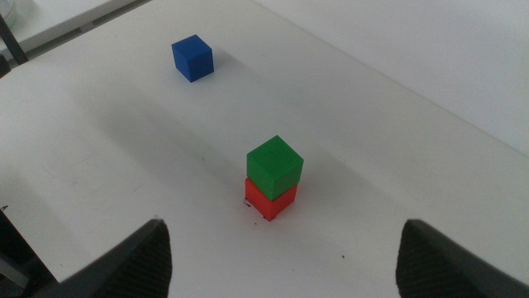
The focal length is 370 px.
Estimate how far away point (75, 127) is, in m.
0.589
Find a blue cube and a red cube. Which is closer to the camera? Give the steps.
Blue cube: at (193, 56), depth ≈ 62.0 cm
Red cube: at (270, 200), depth ≈ 46.8 cm
Compare the depths: 46.8 < 62.0
Answer: red cube
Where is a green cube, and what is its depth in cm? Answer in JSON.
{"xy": [274, 163], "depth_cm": 43.8}
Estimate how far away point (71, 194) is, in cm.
52.2
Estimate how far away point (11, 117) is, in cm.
59.6
